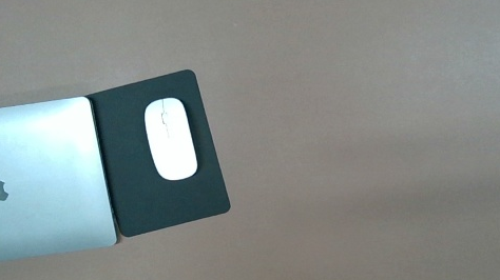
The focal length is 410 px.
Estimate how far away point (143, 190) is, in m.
0.579
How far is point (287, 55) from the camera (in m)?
0.566
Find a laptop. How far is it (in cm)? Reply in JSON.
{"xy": [24, 188], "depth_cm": 56.5}
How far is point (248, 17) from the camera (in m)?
0.558
